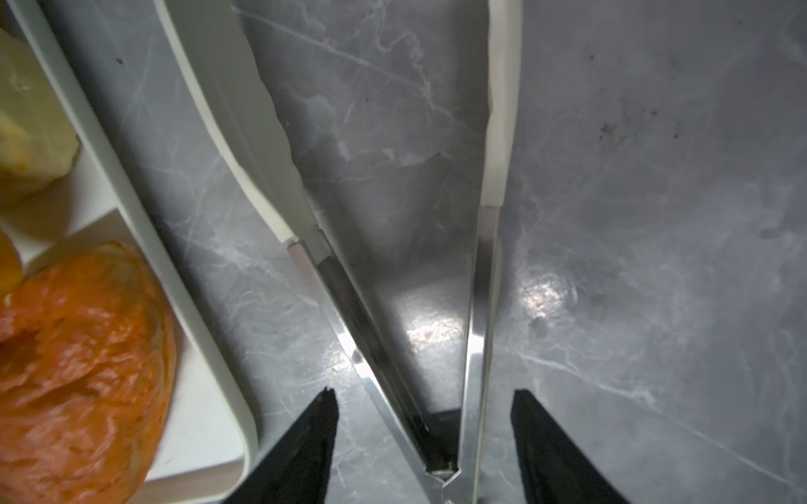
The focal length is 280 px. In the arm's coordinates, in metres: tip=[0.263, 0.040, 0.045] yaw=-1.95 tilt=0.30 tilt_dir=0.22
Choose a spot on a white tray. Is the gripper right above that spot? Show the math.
White tray: pixel (88, 211)
Where the gripper would land: (431, 344)
Error right in the image ~ -0.158 m
Error up in the image ~ 0.056 m
Image right, in the arm's axes = (cos(yaw), sin(yaw)) = (cos(-1.95), sin(-1.95)) = (-0.370, -0.929)
Image up, in the arm's axes = (-sin(yaw), cos(yaw)) = (0.929, -0.370)
Move = error right * image right + error up * image up = -0.158 * (-0.370, -0.929) + 0.056 * (0.929, -0.370) = (0.110, 0.126) m
New position = tip + move = (0.263, 0.040) + (0.110, 0.126) = (0.373, 0.166) m
Length of the move = sqrt(0.110**2 + 0.126**2) = 0.167 m
Lined up (within 0.02 m)? 0.167 >= 0.02, so no
